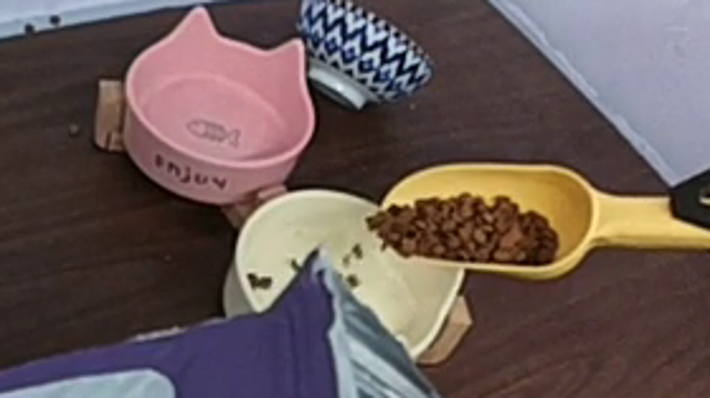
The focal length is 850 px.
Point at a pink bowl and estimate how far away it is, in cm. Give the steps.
Position in the image: (221, 110)
Edges: (128, 80), (307, 141)
Span in the image = √((307 − 128)² + (141 − 80)²) = 189 px
Actual span ≈ 12.5 cm
Distance = focal length × actual span ÷ span in the image = 850 × 12.5 ÷ 189 = 56.2 cm
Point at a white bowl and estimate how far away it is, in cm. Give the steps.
Position in the image: (412, 295)
Edges: (237, 243), (457, 291)
Span in the image = √((457 − 237)² + (291 − 243)²) = 225 px
Actual span ≈ 12.9 cm
Distance = focal length × actual span ÷ span in the image = 850 × 12.9 ÷ 225 = 48.7 cm
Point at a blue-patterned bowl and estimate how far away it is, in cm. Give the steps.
Position in the image: (361, 59)
Edges: (301, 30), (419, 89)
Span in the image = √((419 − 301)² + (89 − 30)²) = 132 px
Actual span ≈ 9.8 cm
Distance = focal length × actual span ÷ span in the image = 850 × 9.8 ÷ 132 = 63.1 cm
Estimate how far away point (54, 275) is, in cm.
49.4
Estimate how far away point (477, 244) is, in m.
0.440
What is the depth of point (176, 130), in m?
0.554
